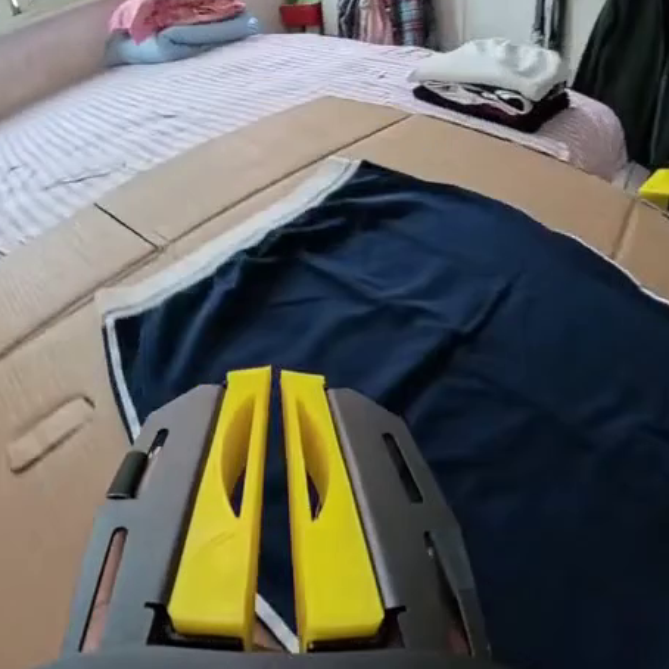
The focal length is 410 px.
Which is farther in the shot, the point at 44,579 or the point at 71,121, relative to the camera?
the point at 71,121

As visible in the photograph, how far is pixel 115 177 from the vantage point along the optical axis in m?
0.965

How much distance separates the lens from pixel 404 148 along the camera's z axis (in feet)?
2.970

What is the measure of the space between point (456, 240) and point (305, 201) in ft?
0.866

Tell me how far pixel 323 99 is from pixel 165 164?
0.558m

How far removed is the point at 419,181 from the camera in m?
0.752

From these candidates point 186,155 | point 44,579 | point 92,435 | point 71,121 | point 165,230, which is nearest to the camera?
point 44,579

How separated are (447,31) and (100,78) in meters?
2.186

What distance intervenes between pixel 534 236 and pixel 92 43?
2.910 m

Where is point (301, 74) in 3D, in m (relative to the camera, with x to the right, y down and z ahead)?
(-0.098, -1.047, 1.504)

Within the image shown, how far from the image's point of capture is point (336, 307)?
540mm

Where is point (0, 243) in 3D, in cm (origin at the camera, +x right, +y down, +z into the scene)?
(-79.2, -24.4, 78.4)

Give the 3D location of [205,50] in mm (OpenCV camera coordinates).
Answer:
(-685, -1696, 2071)

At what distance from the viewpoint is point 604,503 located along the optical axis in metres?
0.362

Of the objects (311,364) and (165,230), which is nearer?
(311,364)

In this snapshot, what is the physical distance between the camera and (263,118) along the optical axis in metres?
1.092

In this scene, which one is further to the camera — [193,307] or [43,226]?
[43,226]

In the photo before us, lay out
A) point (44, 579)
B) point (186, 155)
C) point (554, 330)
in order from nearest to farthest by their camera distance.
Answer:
point (44, 579), point (554, 330), point (186, 155)

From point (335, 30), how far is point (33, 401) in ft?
11.460

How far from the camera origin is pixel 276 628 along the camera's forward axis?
284mm

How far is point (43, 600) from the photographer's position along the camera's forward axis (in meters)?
0.288

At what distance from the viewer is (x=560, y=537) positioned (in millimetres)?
343

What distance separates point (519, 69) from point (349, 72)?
0.719 meters
